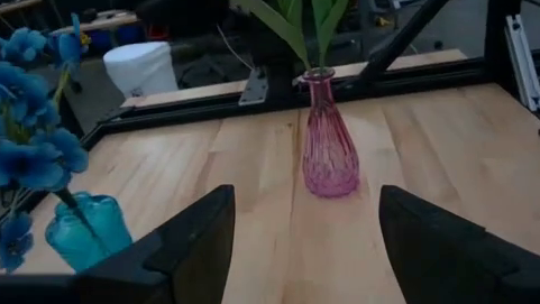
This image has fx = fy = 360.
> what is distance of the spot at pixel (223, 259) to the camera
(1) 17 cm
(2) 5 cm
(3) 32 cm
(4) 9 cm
4
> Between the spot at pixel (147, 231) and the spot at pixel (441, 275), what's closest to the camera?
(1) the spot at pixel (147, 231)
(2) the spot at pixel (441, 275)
2
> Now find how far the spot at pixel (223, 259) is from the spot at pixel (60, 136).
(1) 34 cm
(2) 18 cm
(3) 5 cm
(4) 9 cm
2
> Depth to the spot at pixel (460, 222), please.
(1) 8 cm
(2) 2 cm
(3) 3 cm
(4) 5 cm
1
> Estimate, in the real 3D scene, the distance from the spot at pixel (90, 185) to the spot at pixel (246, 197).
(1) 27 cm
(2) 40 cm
1
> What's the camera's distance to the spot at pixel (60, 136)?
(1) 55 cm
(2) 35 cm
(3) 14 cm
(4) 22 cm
4
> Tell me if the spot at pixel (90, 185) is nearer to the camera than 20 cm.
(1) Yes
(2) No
2
